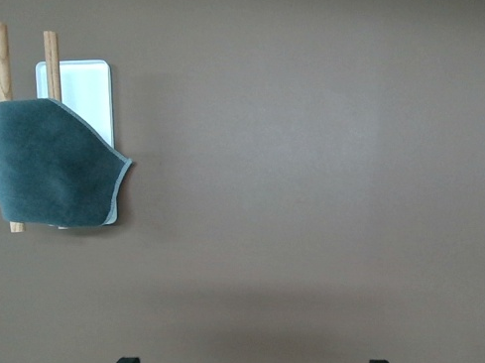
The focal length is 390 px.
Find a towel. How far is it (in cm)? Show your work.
Pixel: (56, 175)
Endpoints: (47, 224), (60, 103)
Size in the image = √((60 − 47)² + (224 − 103)²) = 122 px
True size ≈ 14.6 cm
Distance from the camera = focal length × true size / size in the image = 390 × 14.6 / 122 = 46.7 cm
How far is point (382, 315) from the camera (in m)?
0.57
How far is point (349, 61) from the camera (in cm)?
55.2
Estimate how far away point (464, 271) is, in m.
0.57
